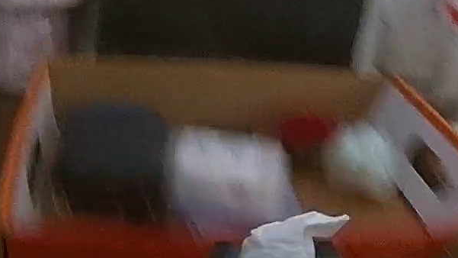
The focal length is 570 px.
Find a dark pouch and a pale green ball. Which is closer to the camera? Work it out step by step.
Dark pouch: at (110, 162), depth: about 37.2 cm
Pale green ball: at (363, 162), depth: about 44.9 cm
Compare the depths: 37.2 < 44.9
Closer to the camera: dark pouch
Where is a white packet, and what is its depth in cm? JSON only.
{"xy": [232, 174], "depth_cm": 39.3}
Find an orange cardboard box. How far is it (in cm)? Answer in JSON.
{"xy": [129, 254], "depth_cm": 28.5}
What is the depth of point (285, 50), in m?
0.554
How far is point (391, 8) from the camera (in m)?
0.644
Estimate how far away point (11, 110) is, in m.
0.502
